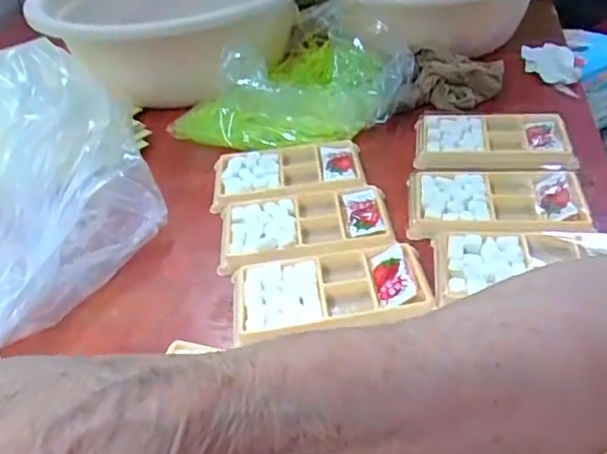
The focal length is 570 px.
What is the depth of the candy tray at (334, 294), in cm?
40.2
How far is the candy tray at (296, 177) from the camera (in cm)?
52.6
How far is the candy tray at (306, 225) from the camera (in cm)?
46.3
